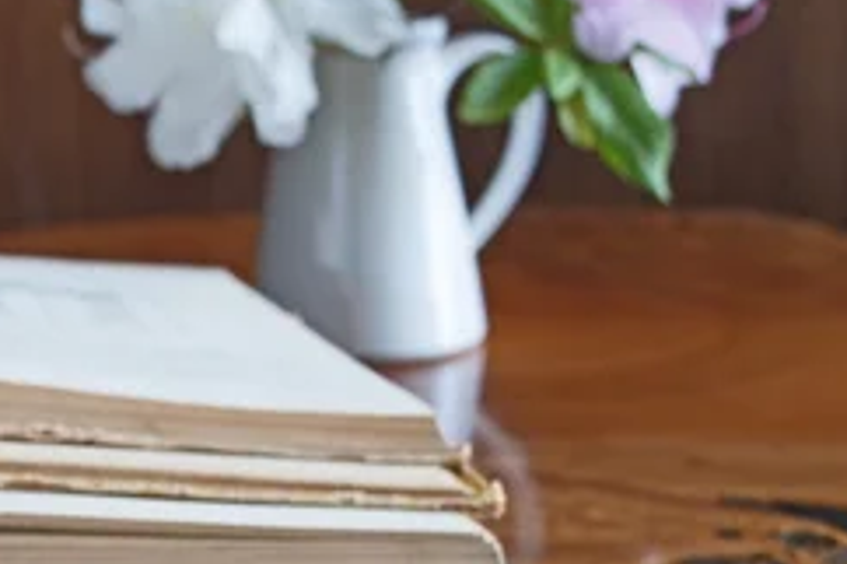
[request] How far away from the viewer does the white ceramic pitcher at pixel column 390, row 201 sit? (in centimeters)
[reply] It's about 103.1 centimeters away.
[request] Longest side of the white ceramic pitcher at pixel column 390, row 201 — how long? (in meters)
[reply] It's about 0.102 meters long.
